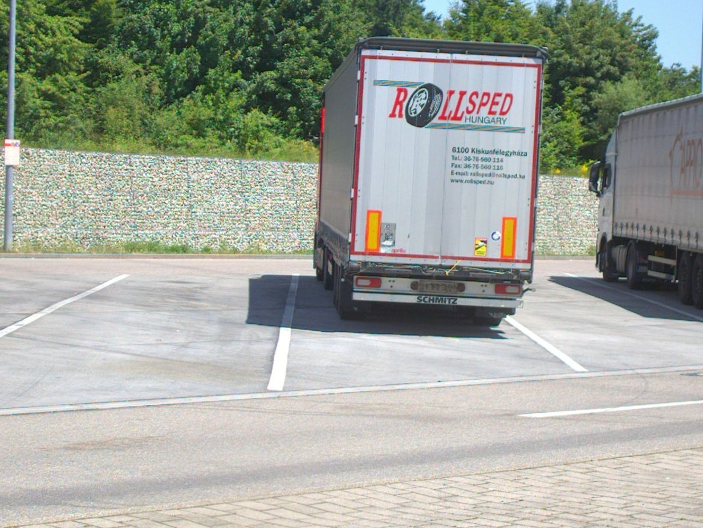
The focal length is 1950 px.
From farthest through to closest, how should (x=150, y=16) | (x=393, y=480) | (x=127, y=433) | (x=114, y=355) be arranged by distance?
(x=150, y=16) > (x=114, y=355) > (x=127, y=433) > (x=393, y=480)

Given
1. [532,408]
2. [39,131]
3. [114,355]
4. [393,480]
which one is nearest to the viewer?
[393,480]

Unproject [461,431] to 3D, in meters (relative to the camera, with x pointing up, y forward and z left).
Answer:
(-1.28, 15.00, -0.84)

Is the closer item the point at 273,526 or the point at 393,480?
the point at 273,526

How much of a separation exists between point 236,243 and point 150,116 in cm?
457

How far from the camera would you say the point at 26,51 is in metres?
52.3

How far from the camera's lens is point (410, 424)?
50.5 feet

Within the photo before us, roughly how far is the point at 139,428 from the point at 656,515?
607 cm

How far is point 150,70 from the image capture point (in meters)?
53.8

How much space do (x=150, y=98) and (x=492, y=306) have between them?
89.5 ft

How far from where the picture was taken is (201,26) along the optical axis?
5732 cm

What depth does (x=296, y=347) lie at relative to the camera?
78.0ft

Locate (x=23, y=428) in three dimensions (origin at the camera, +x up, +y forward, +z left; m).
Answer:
(-1.25, 14.96, 2.52)

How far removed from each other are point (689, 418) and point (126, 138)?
37822 millimetres

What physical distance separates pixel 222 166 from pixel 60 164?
5.57m

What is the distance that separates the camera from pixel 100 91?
53.6 metres

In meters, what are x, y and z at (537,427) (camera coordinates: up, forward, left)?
(-1.28, 15.48, -1.47)

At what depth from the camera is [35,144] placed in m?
47.8

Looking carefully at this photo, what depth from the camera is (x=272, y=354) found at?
896 inches

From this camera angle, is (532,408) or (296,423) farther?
(532,408)

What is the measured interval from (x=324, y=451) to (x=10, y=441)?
7.56 feet

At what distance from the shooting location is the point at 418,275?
28.0 metres

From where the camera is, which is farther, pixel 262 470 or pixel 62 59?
pixel 62 59
